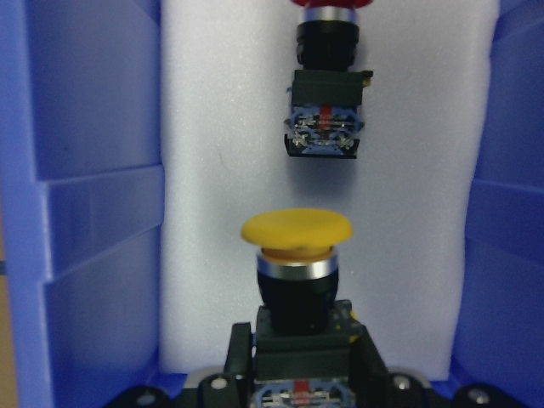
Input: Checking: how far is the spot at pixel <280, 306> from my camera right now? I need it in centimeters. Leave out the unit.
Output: 13.3
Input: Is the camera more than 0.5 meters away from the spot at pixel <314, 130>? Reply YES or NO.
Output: NO
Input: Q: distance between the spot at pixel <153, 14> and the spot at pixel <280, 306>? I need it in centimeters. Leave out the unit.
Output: 15.4
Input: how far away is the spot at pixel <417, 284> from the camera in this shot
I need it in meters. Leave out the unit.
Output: 0.223
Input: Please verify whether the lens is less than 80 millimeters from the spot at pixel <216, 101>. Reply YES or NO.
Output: NO
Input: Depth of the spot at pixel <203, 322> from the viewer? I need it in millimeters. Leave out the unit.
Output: 227
